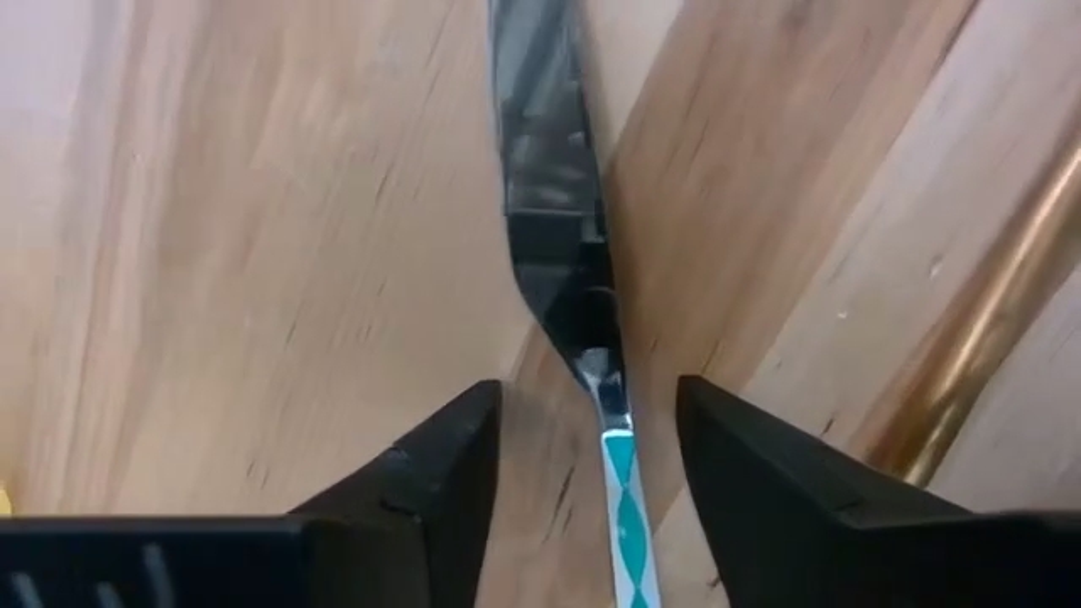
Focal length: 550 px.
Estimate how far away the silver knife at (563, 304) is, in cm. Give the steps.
Real size ≈ 1.3 cm
Edge pixels: (530, 309), (616, 298)
Apparent size = sqrt((616 - 530)^2 + (309 - 298)^2) = 87 px
Distance from the camera = focal length * real size / apparent size = 550 * 1.3 / 87 = 8.2 cm
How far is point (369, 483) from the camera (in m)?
0.064
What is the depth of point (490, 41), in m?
0.077
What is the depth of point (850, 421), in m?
0.097
